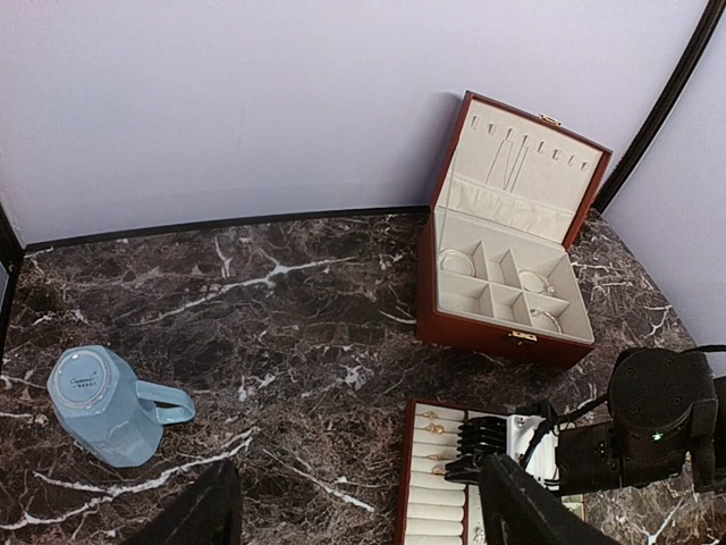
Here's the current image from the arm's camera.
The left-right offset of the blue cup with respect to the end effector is 17.6 centimeters to the left.
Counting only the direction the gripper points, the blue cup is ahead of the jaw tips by 10.4 centimeters.
